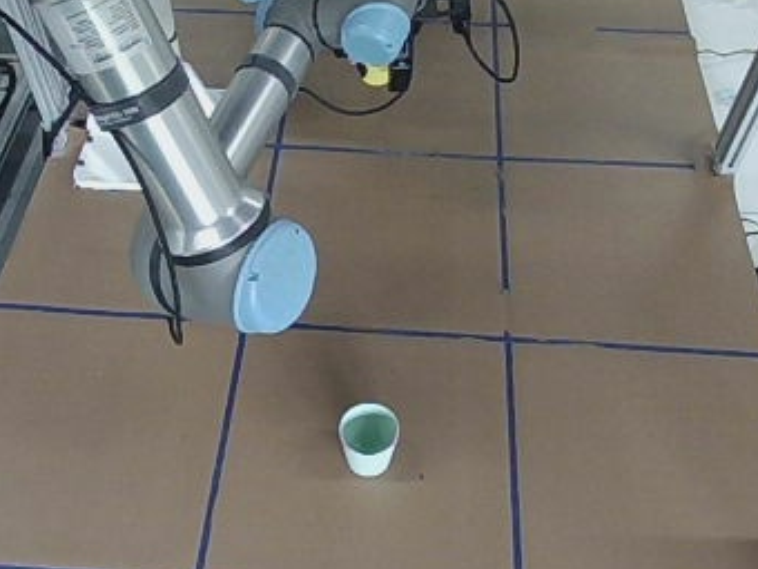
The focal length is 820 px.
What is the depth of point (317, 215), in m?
1.39
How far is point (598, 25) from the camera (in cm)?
170.2
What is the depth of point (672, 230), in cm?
136.4
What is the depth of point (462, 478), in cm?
110.4
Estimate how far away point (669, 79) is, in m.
1.59
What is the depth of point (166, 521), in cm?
107.3
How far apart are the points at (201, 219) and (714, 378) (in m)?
0.80
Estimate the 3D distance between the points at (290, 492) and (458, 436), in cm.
24.3
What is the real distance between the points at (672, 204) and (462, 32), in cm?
50.9
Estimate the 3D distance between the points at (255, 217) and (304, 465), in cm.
42.6
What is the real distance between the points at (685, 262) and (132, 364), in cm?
88.1
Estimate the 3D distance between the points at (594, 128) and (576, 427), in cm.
64.5
